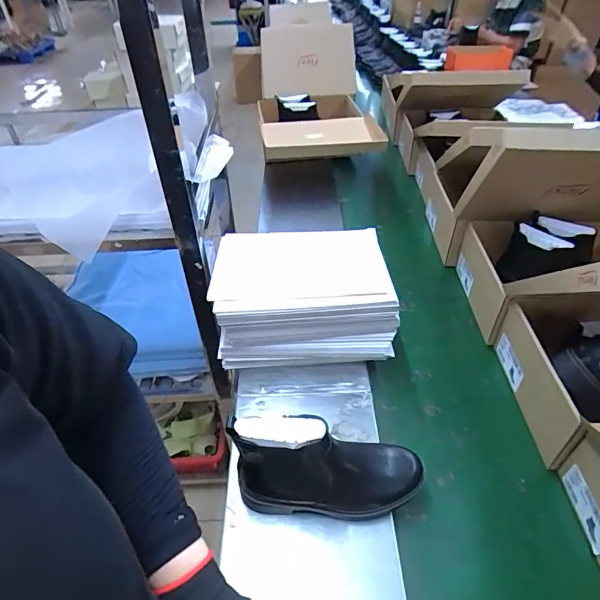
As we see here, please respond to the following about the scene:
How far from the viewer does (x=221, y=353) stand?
738 mm

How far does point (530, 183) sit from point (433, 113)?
79.9 cm

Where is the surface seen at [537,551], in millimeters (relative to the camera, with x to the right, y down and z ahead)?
(334, 353, 578)

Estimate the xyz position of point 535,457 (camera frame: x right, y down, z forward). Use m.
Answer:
(0.360, 0.241, 0.629)

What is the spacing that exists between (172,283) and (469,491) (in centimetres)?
75.4

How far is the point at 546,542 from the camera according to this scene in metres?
0.580

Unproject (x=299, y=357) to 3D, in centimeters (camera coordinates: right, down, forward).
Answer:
(-0.1, 10.3, 74.2)

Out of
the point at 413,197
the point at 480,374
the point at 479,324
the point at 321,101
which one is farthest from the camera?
the point at 321,101

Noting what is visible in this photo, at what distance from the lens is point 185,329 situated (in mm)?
971

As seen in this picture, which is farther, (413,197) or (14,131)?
(413,197)

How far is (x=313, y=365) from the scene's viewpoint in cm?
75.1

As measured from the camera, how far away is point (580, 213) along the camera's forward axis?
875 millimetres

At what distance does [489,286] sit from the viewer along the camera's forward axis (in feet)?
2.963

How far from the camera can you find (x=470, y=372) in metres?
0.750

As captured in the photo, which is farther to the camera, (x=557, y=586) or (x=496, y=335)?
(x=496, y=335)

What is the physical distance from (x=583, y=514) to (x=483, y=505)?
4.93 inches

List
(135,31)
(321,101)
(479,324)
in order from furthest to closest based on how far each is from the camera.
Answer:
(321,101)
(479,324)
(135,31)

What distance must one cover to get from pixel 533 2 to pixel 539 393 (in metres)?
2.457

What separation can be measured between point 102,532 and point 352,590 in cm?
40.0

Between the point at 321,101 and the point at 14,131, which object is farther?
the point at 321,101

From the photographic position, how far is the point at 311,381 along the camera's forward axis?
73.2cm

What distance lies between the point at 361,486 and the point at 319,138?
993mm

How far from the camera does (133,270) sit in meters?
1.016
